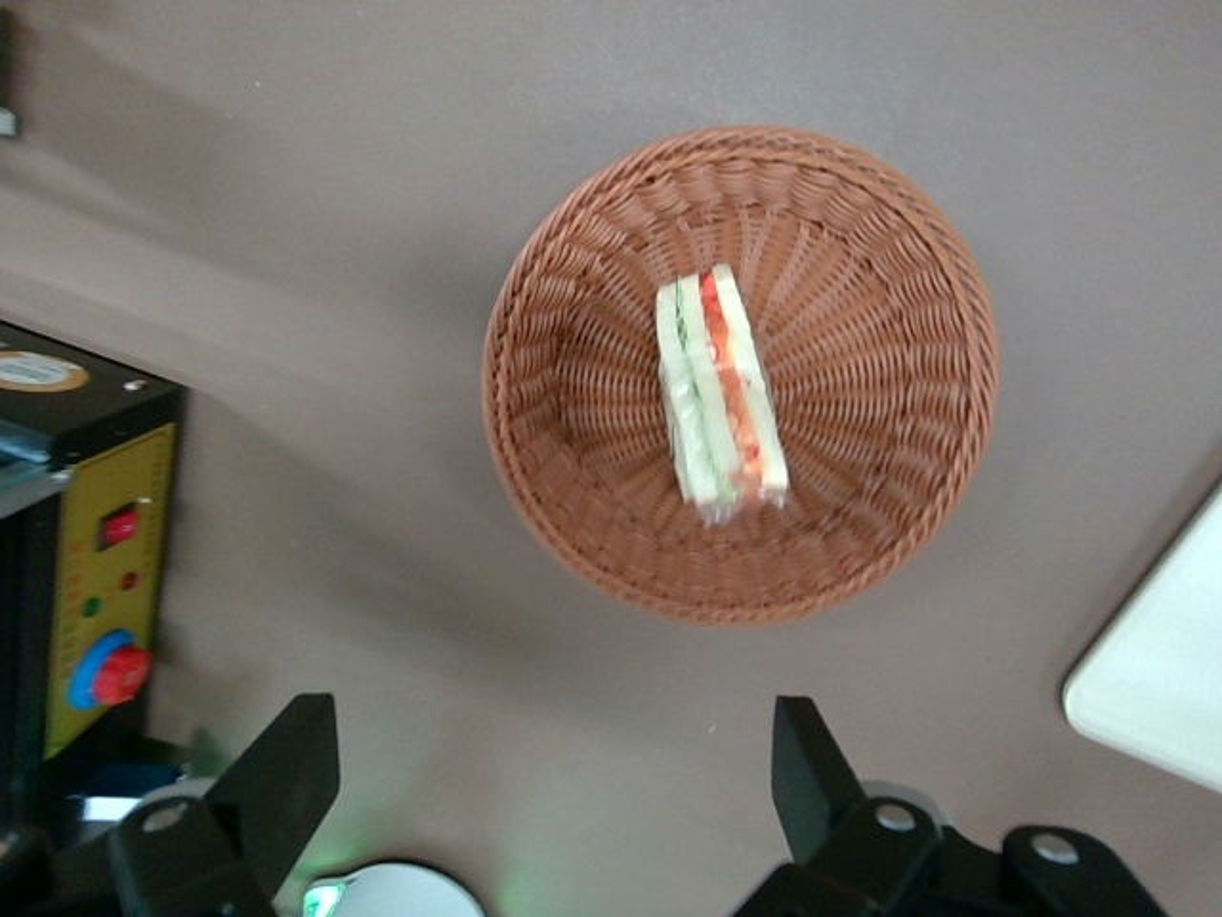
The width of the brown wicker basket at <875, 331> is 29cm.
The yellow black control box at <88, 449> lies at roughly 43cm from the camera.
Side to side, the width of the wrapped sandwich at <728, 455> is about 5cm.
